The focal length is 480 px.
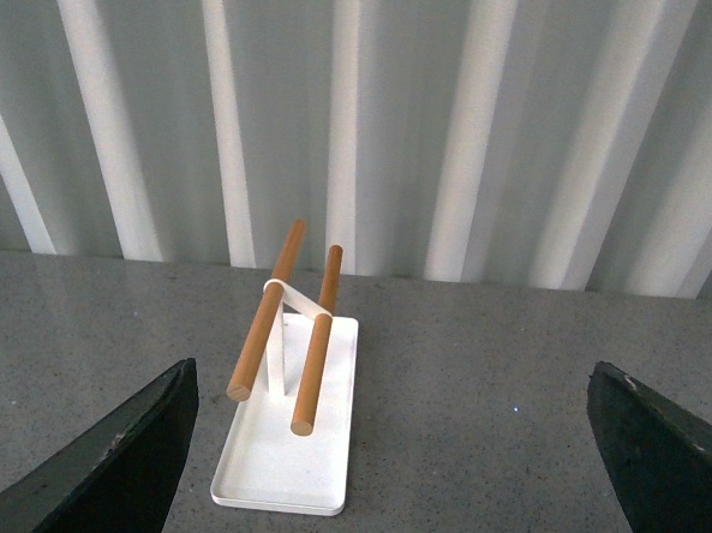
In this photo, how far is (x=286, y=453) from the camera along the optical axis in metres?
0.412

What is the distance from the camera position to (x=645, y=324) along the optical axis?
2.053 ft

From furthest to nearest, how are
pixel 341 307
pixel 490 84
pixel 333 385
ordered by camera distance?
pixel 341 307 → pixel 490 84 → pixel 333 385

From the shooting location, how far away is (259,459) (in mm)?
404

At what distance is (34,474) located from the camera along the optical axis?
6.4cm

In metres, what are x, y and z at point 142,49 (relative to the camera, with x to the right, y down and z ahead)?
(-0.249, -0.253, 0.556)

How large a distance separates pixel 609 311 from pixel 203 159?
584 mm

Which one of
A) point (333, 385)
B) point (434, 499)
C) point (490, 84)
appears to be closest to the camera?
point (434, 499)

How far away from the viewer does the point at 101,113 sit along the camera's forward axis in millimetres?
570

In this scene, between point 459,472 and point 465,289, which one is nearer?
point 459,472

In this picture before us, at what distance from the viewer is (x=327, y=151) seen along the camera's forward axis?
24.22 inches

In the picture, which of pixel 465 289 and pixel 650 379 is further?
pixel 465 289

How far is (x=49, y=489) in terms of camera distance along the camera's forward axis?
0.202 ft

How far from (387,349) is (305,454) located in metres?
0.173

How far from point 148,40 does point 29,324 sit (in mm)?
363

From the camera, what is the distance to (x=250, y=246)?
2.200 ft

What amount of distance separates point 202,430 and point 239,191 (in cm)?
31.5

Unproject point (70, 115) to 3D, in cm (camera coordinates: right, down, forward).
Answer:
(-37.2, -19.6, 61.6)

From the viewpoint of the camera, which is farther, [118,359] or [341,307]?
[341,307]

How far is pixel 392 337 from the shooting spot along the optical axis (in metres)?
0.569

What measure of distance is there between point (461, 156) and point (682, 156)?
275 millimetres

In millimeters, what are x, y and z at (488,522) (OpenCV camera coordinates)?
(103, 200, 369)

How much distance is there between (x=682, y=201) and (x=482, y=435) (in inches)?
16.48
